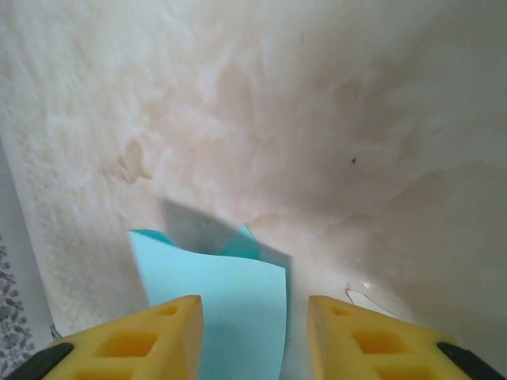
Tell me the sideways offset of the paper at (x=242, y=289) relative to the end effector. left 0.006 meters
How far forward of the tool tip is the paper at (x=242, y=289), along the tool axis? 0.042 meters
